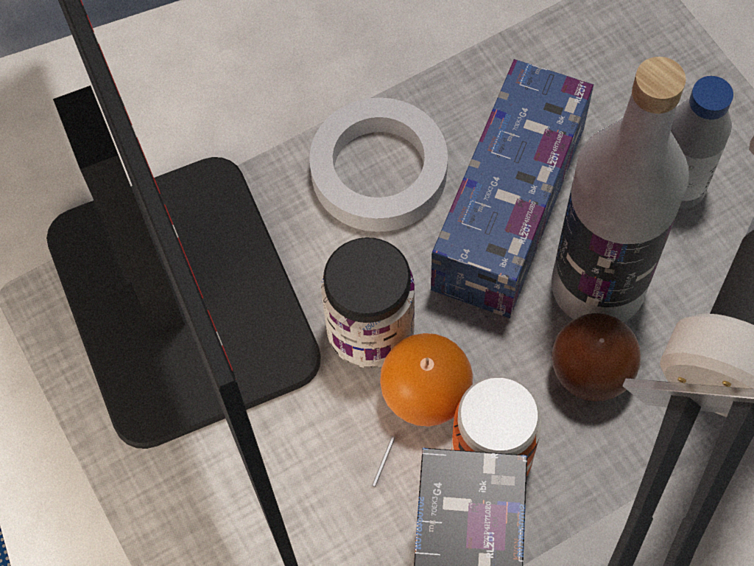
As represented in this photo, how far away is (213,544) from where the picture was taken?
101.7cm

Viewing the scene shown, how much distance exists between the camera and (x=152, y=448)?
1049mm

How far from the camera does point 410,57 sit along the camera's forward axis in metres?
1.192

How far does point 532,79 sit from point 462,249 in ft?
0.534

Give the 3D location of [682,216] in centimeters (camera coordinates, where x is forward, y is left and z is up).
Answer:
(112.1, -25.1, 5.5)

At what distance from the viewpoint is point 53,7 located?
1.352 meters

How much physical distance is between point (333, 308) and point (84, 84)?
1.145 ft

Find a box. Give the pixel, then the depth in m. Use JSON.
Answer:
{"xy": [510, 188], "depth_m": 1.055}

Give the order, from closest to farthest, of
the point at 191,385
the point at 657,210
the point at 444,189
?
the point at 657,210
the point at 191,385
the point at 444,189

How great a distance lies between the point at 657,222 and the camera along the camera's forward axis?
922mm

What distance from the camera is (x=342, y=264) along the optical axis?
99.5 cm

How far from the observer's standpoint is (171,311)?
104.9 cm

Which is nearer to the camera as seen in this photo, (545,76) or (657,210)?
(657,210)

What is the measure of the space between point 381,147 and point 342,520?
32.3cm

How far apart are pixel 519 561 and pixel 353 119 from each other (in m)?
0.443

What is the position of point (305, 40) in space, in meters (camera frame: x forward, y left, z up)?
(1.202, 0.063, 0.214)

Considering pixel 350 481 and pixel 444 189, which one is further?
pixel 444 189

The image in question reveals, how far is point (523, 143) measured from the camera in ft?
3.513
